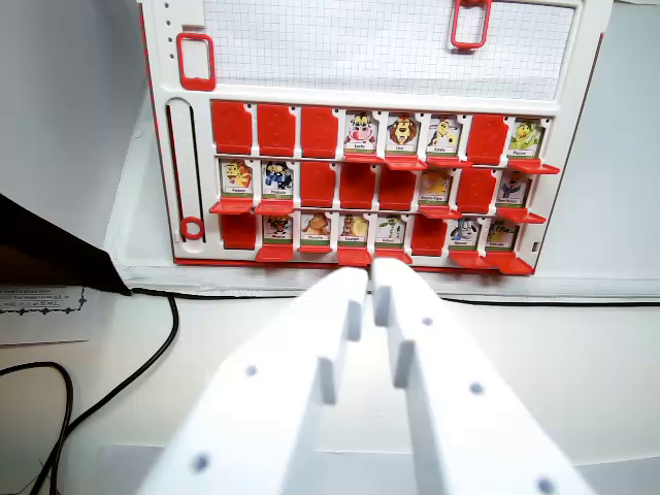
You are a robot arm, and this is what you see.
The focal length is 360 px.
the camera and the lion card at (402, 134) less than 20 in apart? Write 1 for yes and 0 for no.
1
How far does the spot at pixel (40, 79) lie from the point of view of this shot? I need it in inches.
~8.8 in
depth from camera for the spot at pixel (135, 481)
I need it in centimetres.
~25.1 cm
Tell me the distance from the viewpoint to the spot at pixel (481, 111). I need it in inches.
~10.3 in
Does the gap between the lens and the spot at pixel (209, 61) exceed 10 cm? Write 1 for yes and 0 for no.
1
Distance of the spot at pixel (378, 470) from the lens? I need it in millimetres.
~267 mm
